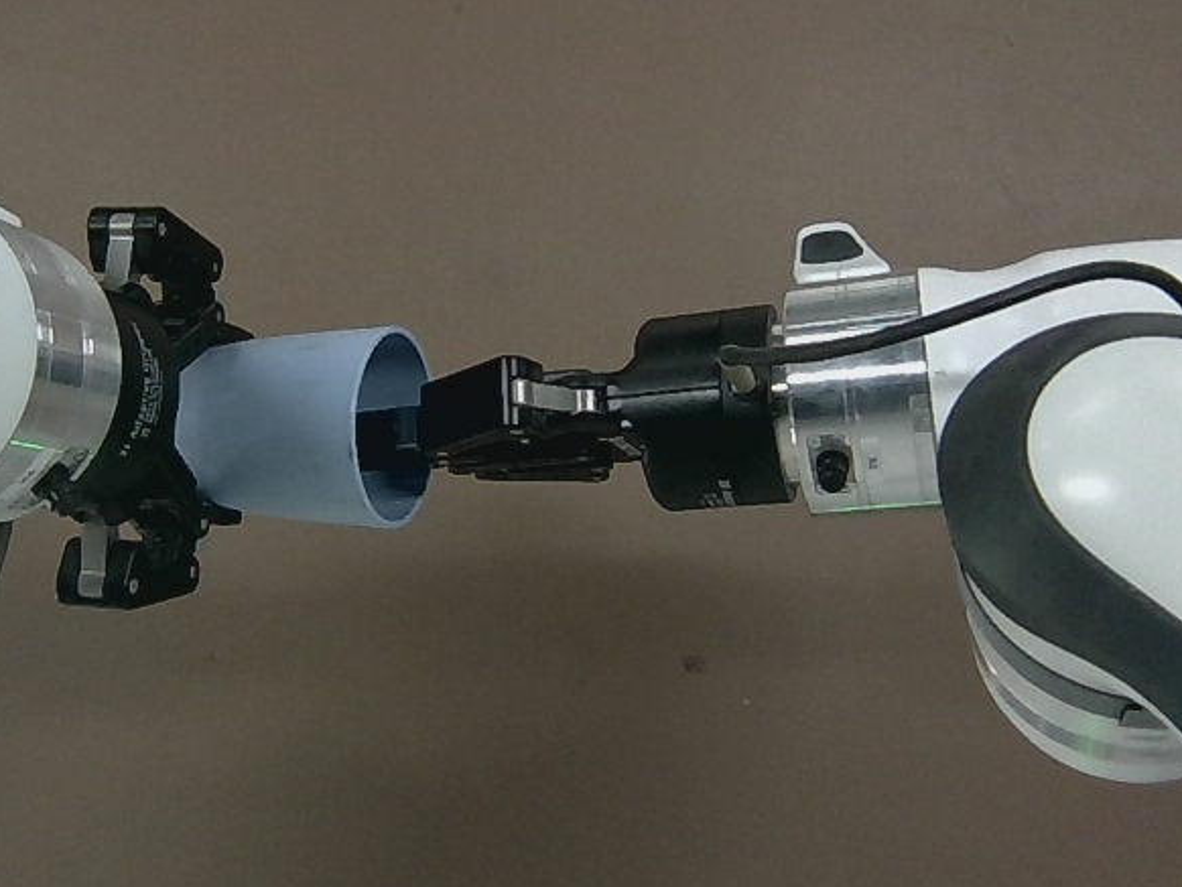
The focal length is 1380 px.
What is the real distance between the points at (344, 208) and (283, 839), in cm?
38.2
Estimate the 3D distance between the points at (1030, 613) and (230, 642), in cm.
57.2
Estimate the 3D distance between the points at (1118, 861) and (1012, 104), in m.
0.465
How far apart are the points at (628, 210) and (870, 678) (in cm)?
32.2
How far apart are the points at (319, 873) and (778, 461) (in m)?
0.466
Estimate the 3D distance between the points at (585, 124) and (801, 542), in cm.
29.1
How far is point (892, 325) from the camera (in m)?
0.473
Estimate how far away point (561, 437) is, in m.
0.524
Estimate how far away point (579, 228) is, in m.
0.858
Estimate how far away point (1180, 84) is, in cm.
87.1
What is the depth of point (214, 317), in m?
0.534
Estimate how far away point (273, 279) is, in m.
0.857
